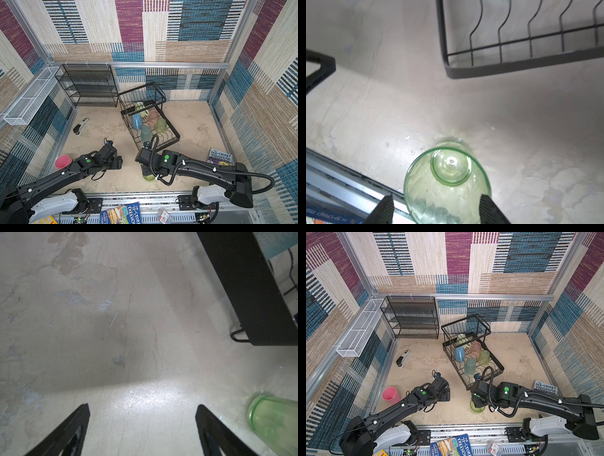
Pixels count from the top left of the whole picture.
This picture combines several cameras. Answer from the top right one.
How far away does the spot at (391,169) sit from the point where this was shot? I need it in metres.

0.24 metres.

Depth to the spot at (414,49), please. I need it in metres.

0.24 metres.

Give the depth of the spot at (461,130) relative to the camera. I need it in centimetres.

24 centimetres.

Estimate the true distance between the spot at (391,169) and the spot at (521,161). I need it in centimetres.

20 centimetres.

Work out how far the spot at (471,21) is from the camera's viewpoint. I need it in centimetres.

23 centimetres.

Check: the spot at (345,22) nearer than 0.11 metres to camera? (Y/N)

N.

